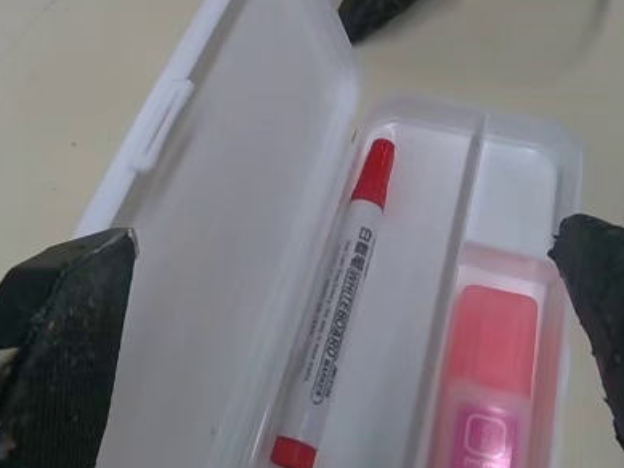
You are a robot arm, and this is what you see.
Operator: In this picture, how far from the camera is the surface at column 364, row 355? Tell me briefly.
Robot: Around 216 mm.
Operator: What's the camera's distance to the surface at column 28, row 351? Answer in a sentence.
Robot: The depth is 65 mm.
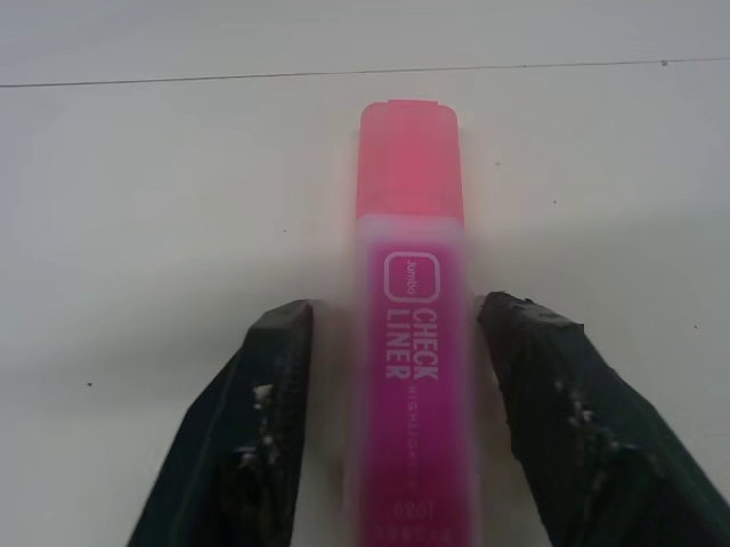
Operator: In this picture, how far from the camera is the surface at column 303, row 95? Tell me briefly.
Robot: Around 137 mm.
Operator: What's the camera's distance to the surface at column 270, row 230? Answer in a sentence.
Robot: The depth is 116 mm.
